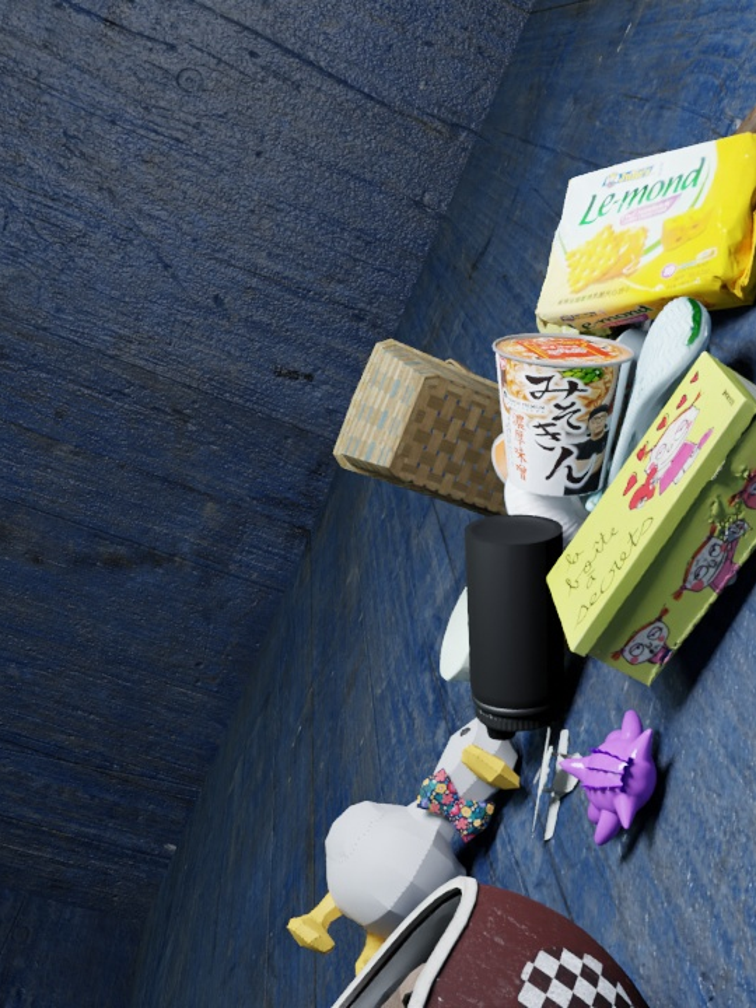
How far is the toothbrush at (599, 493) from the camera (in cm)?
119.6
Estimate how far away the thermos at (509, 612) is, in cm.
114.6
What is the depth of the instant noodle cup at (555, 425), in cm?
113.0
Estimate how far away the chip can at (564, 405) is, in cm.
125.1
